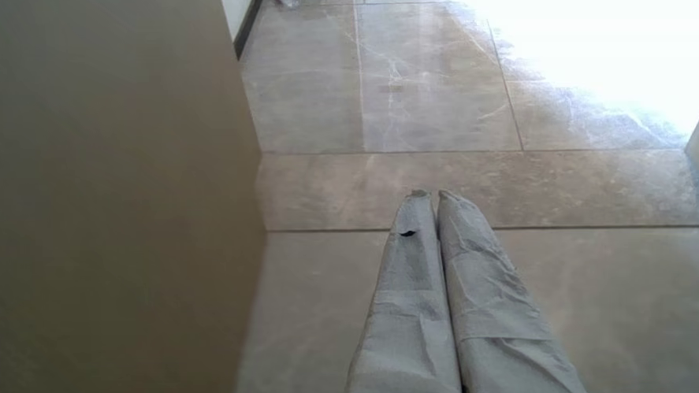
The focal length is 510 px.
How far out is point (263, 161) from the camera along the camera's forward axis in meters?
1.22

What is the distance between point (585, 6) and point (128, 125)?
1.64 m

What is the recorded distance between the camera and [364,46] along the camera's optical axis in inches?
62.83

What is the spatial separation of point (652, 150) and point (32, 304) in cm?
121.8

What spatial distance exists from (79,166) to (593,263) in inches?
33.26

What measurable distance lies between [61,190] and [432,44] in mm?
1330

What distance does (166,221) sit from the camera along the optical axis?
1.977 ft

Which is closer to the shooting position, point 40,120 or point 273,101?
point 40,120

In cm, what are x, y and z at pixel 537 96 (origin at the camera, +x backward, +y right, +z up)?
(-133.4, 49.3, 26.2)

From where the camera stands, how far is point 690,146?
3.643 ft

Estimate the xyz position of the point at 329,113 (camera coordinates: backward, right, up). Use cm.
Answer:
(-134.4, -4.7, 21.2)

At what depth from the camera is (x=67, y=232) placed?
42.6 centimetres

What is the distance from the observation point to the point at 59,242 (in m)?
0.42

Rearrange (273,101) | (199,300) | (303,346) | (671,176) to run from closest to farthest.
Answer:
(199,300) → (303,346) → (671,176) → (273,101)

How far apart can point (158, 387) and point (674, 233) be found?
94.6 cm

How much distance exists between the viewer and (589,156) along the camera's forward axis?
1.14 meters

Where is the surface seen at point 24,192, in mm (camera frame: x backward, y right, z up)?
(-382, -229, 2)

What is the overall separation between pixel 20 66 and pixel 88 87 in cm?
8.4

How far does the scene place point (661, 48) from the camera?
147.5 cm

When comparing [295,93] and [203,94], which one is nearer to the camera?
[203,94]

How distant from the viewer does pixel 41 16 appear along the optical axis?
415mm

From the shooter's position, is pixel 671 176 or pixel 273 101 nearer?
pixel 671 176

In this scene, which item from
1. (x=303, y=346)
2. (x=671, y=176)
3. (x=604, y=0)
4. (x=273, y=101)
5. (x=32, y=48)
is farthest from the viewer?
(x=604, y=0)
